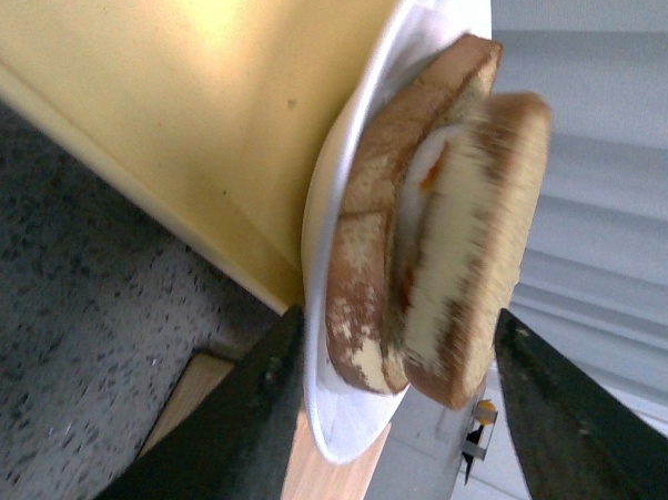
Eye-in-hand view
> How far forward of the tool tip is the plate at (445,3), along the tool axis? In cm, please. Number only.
10
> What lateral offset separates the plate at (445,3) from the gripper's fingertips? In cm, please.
right: 2
